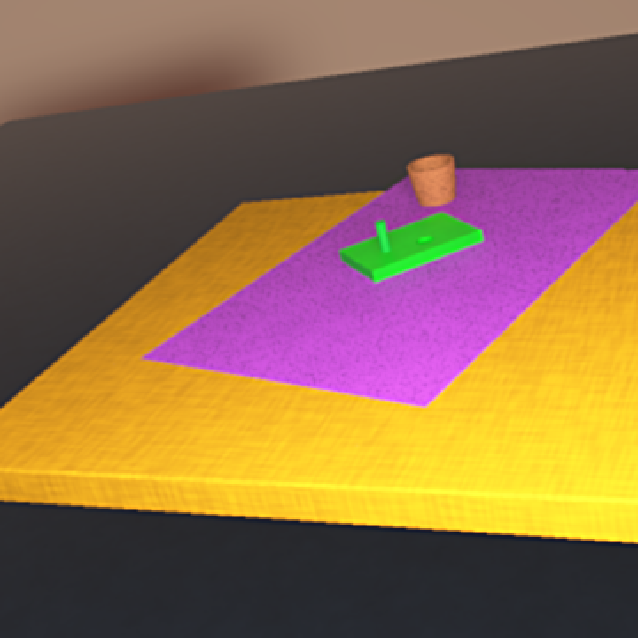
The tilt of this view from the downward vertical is 66 deg.
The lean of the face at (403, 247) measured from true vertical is 90 deg.
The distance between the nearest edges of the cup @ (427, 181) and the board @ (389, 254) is 4.7 cm.
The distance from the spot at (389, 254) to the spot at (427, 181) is 13.7 cm.
